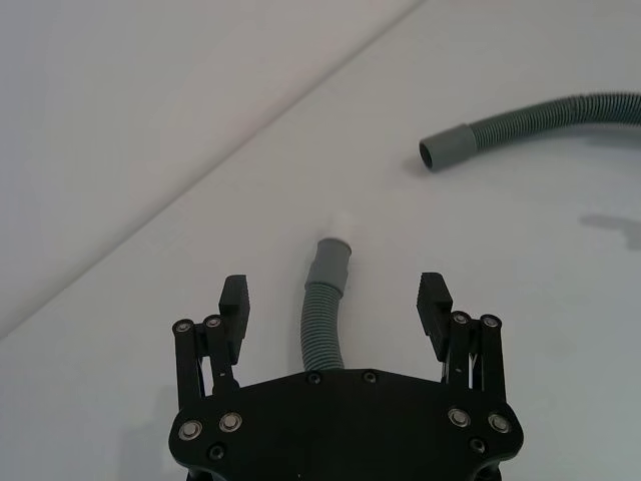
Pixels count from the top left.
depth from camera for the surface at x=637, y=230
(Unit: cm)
24.4
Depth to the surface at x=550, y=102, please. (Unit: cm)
29.5
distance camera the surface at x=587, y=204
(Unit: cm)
26.1
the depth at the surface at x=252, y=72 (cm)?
33.3
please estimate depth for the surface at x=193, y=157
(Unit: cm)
33.0
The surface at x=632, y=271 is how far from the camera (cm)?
23.0
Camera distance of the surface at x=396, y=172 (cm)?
30.9
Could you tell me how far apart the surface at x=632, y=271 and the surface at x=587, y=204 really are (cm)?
5.2
